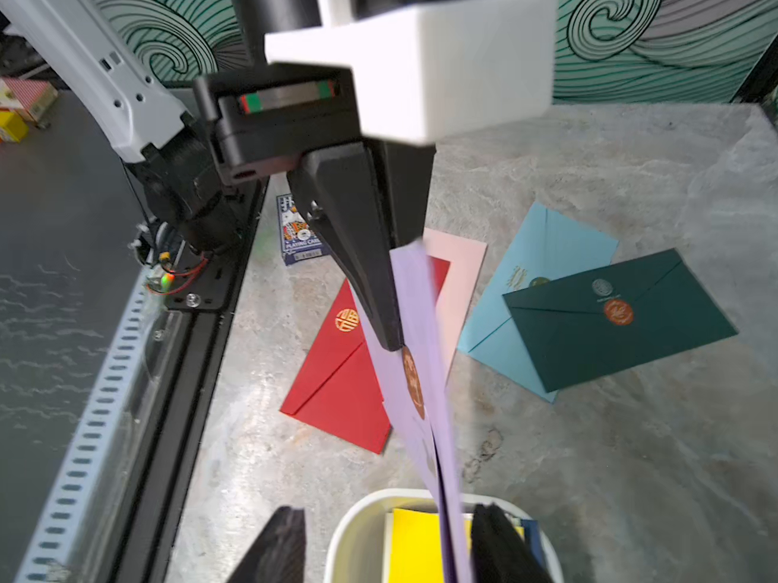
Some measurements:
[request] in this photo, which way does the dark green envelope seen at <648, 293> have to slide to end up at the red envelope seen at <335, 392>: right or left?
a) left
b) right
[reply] a) left
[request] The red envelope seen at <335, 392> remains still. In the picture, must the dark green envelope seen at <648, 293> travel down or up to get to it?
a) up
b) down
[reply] b) down
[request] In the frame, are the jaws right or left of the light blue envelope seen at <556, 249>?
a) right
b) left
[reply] b) left
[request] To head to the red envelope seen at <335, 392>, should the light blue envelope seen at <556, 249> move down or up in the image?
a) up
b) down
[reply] b) down
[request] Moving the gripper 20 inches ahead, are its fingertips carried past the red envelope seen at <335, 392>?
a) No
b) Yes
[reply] b) Yes
